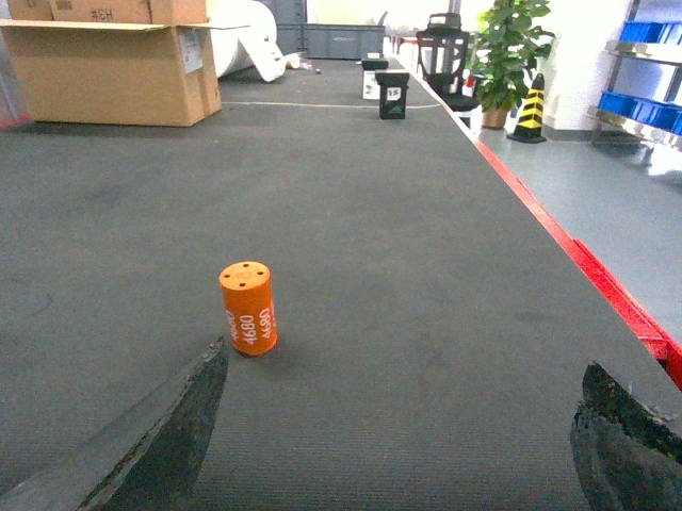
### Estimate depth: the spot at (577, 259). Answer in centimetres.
Approx. 58.9 centimetres.

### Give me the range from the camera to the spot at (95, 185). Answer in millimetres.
Approx. 787 millimetres.

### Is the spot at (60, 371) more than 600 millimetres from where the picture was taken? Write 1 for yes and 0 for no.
0

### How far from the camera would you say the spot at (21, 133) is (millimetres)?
Approx. 1081 millimetres.

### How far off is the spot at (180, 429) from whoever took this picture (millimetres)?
Approx. 79 millimetres.

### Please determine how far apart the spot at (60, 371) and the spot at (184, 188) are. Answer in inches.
Approx. 18.2 inches.

